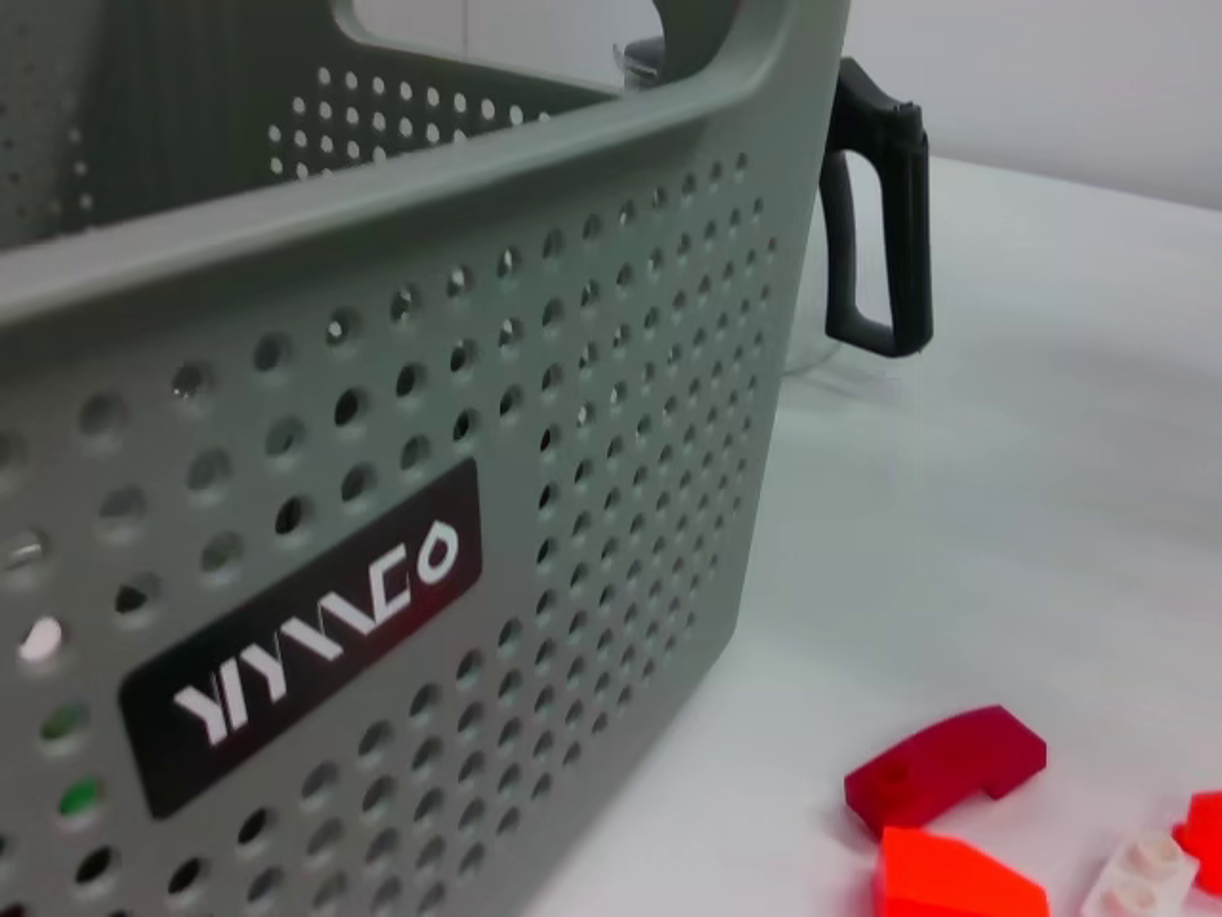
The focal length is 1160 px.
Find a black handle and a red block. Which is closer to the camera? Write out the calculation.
Black handle: at (875, 125), depth ≈ 41.1 cm
Red block: at (982, 749), depth ≈ 27.1 cm
Comparison: 27.1 < 41.1
Closer: red block
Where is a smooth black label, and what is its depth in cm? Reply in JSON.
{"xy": [218, 696], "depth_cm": 13.5}
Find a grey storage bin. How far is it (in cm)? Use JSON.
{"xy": [384, 449], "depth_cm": 14.6}
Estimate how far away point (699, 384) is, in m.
0.23
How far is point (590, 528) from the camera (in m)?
0.20
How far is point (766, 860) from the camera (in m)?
0.26
